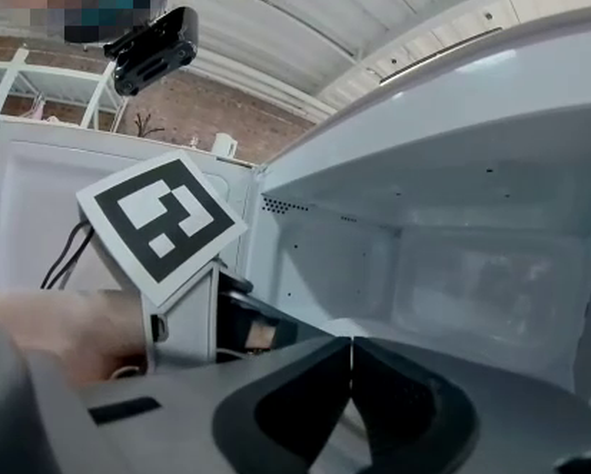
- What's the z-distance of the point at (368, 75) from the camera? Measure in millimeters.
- around 1813 mm
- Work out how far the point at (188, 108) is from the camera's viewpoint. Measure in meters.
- around 2.027 m
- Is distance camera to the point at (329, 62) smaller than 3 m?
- yes
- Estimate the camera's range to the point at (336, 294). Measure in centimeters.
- around 33.6 cm
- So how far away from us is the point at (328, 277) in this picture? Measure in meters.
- around 0.323 m
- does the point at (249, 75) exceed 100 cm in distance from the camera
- yes
